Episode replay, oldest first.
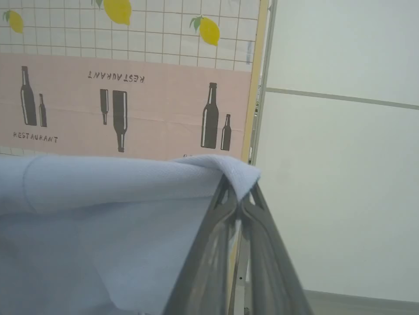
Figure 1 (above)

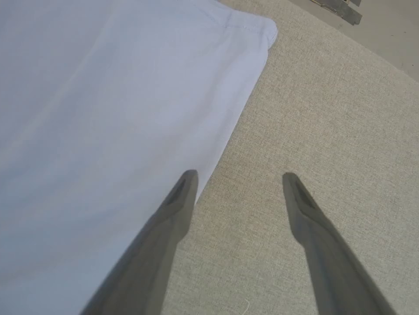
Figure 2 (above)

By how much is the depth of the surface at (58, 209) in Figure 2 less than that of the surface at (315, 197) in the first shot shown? 0.589 m
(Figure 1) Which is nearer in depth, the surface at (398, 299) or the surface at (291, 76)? The surface at (291, 76)
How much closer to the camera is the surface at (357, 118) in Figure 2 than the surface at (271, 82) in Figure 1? 0.470 m
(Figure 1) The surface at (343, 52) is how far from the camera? 0.649 m
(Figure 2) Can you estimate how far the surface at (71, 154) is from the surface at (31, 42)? 0.114 m
